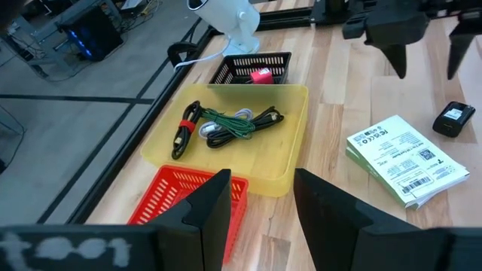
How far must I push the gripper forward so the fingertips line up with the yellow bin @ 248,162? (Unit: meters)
~0.281 m
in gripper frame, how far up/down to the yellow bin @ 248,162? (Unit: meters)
down 0.128 m
